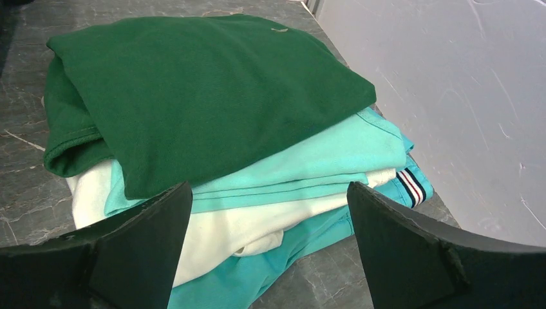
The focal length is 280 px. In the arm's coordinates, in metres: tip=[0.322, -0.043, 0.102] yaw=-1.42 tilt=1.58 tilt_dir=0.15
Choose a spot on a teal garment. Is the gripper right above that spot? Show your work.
Teal garment: at (308, 172)
Going straight down, the gripper lands at: (253, 229)
Offset right in the image ≈ 0.038 m
Offset up in the image ≈ 0.041 m
Image right, in the arm's axes = (cos(yaw), sin(yaw)) = (cos(-1.42), sin(-1.42)) = (0.150, -0.989)
Image up, in the arm's axes = (-sin(yaw), cos(yaw)) = (0.989, 0.150)
Move = offset right × image right + offset up × image up = 0.038 × (0.150, -0.989) + 0.041 × (0.989, 0.150) = (0.046, -0.031) m
New position = tip + move = (0.322, -0.043) + (0.046, -0.031) = (0.368, -0.074) m
Length of the move = √(0.046² + (-0.031)²) = 0.055 m
Lined up (within 0.02 m)? 0.055 ≥ 0.02, so no
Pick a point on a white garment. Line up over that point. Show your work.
White garment: at (239, 232)
Going straight down, the gripper lands at: (253, 229)
Offset right in the image ≈ -0.009 m
Offset up in the image ≈ -0.003 m
Image right, in the arm's axes = (cos(yaw), sin(yaw)) = (cos(-1.42), sin(-1.42)) = (0.150, -0.989)
Image up, in the arm's axes = (-sin(yaw), cos(yaw)) = (0.989, 0.150)
Move = offset right × image right + offset up × image up = -0.009 × (0.150, -0.989) + (-0.003) × (0.989, 0.150) = (-0.004, 0.008) m
New position = tip + move = (0.322, -0.043) + (-0.004, 0.008) = (0.318, -0.035) m
Length of the move = √((-0.004)² + 0.008²) = 0.009 m
Lined up before moving (within 0.02 m)? 0.009 < 0.02, so yes
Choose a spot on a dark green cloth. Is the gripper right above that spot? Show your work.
Dark green cloth: at (185, 96)
Going straight down, the gripper lands at: (253, 229)
Offset right in the image ≈ -0.061 m
Offset up in the image ≈ 0.085 m
Image right, in the arm's axes = (cos(yaw), sin(yaw)) = (cos(-1.42), sin(-1.42)) = (0.150, -0.989)
Image up, in the arm's axes = (-sin(yaw), cos(yaw)) = (0.989, 0.150)
Move = offset right × image right + offset up × image up = -0.061 × (0.150, -0.989) + 0.085 × (0.989, 0.150) = (0.075, 0.073) m
New position = tip + move = (0.322, -0.043) + (0.075, 0.073) = (0.397, 0.030) m
Length of the move = √(0.075² + 0.073²) = 0.105 m
Lined up (within 0.02 m)? 0.105 ≥ 0.02, so no
